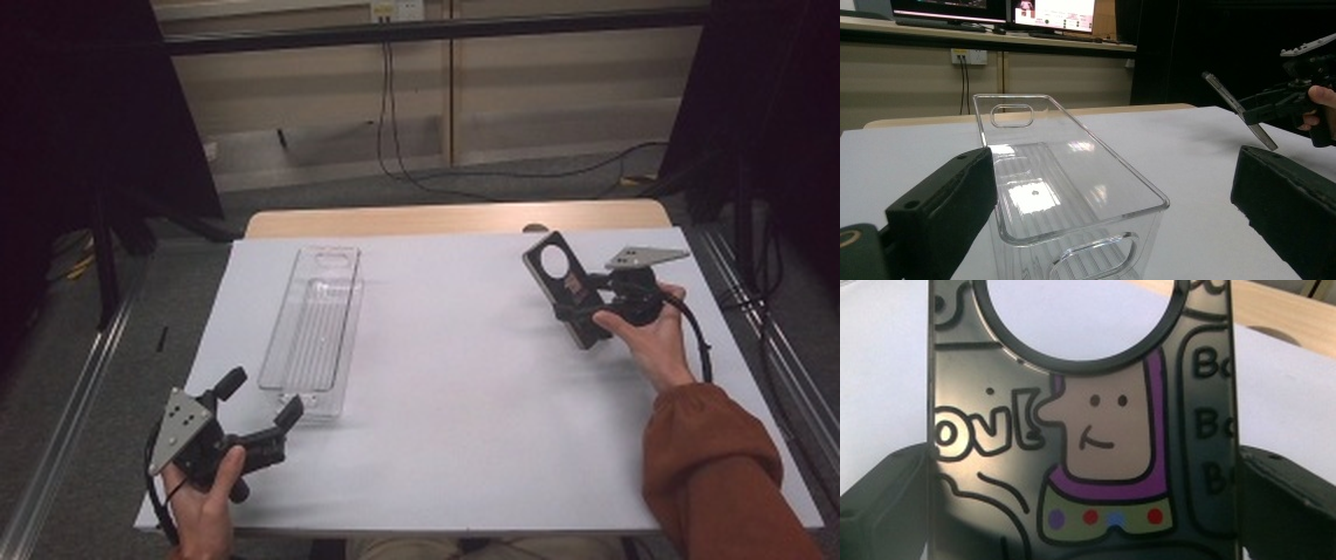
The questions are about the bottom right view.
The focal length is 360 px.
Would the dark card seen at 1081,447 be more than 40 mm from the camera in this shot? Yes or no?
Yes
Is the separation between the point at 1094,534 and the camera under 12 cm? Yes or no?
Yes
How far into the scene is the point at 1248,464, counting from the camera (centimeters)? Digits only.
8.6
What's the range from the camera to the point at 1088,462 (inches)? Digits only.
3.2
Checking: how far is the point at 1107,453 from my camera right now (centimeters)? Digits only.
8.1
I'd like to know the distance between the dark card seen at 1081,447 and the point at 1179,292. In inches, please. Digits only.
1.7
